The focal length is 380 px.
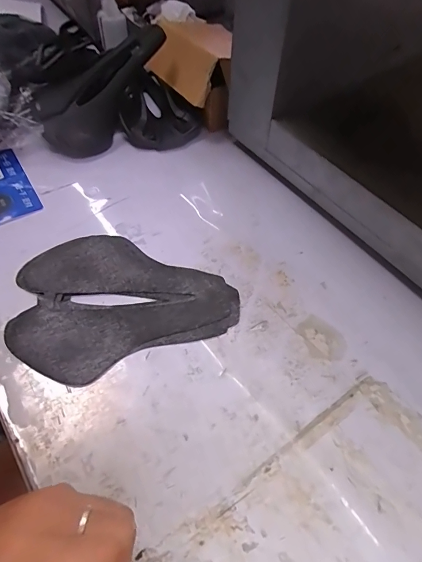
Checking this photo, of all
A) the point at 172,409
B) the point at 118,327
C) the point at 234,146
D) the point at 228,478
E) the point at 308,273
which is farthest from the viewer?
the point at 234,146

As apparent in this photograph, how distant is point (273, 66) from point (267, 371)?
376mm

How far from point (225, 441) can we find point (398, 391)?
0.19 m

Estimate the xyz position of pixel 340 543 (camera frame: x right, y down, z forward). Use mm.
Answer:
(112, 227, 331)

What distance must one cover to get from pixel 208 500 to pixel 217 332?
0.555 feet

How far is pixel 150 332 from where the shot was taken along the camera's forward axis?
0.44 m

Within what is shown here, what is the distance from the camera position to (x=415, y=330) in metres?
0.46

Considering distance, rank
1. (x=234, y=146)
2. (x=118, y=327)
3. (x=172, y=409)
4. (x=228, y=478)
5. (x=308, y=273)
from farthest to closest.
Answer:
(x=234, y=146) → (x=308, y=273) → (x=118, y=327) → (x=172, y=409) → (x=228, y=478)

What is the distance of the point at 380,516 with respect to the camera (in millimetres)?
344

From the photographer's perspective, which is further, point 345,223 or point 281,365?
point 345,223

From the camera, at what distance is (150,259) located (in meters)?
0.51

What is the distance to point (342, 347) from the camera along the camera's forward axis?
43.8 cm

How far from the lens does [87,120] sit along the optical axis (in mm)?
623

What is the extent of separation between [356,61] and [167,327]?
0.48 meters

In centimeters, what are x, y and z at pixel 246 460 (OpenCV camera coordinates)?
(3.4, 17.2, 36.8)

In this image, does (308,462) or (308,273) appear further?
(308,273)

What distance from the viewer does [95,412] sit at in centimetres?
38.9

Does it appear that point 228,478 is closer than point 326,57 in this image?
Yes

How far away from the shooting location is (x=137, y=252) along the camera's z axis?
20.20 inches

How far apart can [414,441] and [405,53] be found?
581 millimetres

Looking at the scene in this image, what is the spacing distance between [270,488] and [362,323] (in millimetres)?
214

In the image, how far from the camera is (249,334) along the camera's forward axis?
44.5cm

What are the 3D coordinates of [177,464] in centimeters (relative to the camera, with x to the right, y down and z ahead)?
(-3.1, 17.4, 36.5)
